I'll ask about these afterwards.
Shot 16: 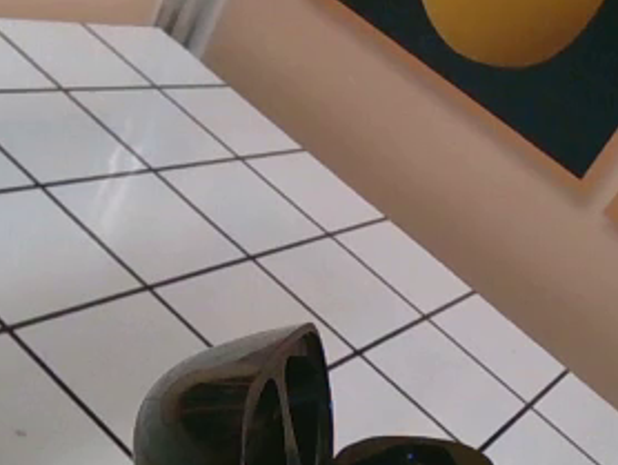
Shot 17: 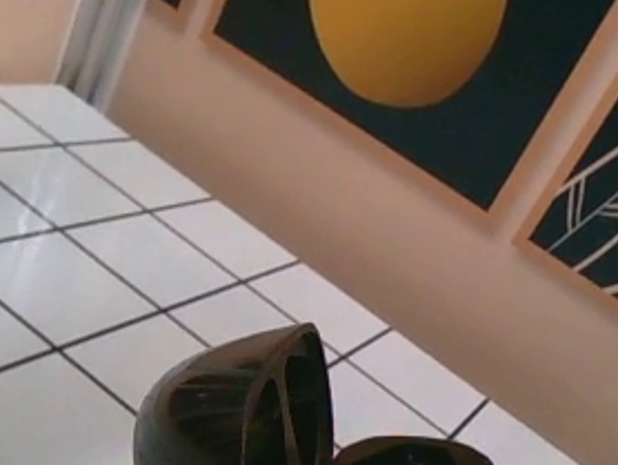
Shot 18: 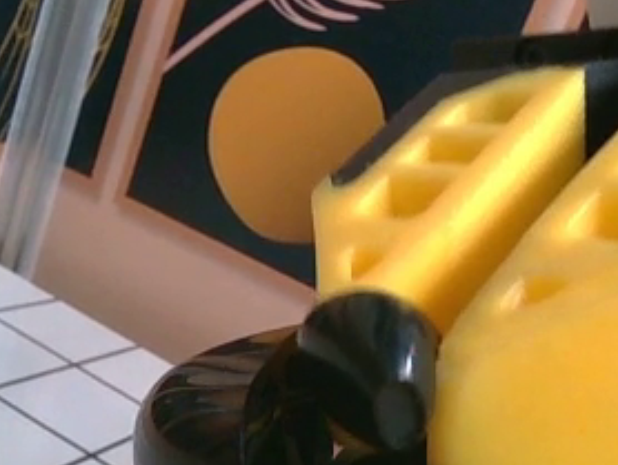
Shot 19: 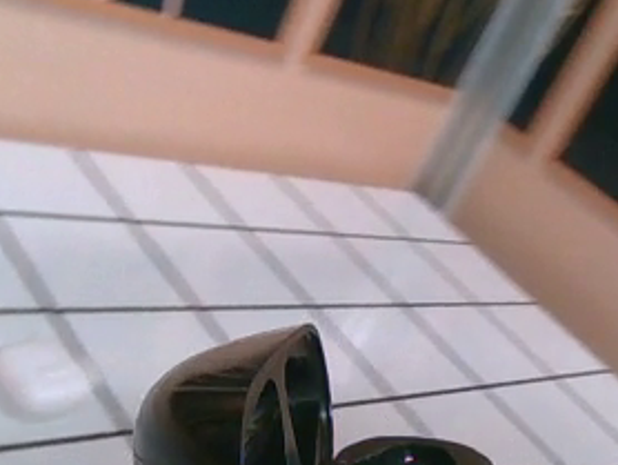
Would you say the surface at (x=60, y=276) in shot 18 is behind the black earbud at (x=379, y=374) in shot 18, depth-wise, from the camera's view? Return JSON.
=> {"value": true}
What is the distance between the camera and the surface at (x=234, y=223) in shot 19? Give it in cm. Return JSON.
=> {"value_cm": 70.0}
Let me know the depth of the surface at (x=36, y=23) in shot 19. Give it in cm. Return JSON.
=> {"value_cm": 64.0}
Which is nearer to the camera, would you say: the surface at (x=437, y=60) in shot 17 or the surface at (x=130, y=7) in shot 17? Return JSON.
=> {"value": "surface at (x=437, y=60) in shot 17"}
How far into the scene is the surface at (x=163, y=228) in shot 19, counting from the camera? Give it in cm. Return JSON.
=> {"value_cm": 64.7}
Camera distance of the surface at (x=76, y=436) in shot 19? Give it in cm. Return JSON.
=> {"value_cm": 42.0}
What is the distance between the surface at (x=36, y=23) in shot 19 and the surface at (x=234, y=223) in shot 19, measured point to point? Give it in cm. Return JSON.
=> {"value_cm": 19.6}
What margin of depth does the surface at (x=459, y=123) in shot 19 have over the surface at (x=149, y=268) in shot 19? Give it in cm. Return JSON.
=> {"value_cm": 36.7}
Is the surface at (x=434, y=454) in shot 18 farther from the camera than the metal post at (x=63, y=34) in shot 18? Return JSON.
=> {"value": false}
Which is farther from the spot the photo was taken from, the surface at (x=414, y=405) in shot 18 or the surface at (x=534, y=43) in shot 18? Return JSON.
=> {"value": "surface at (x=534, y=43) in shot 18"}
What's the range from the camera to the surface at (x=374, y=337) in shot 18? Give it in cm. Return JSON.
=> {"value_cm": 7.9}
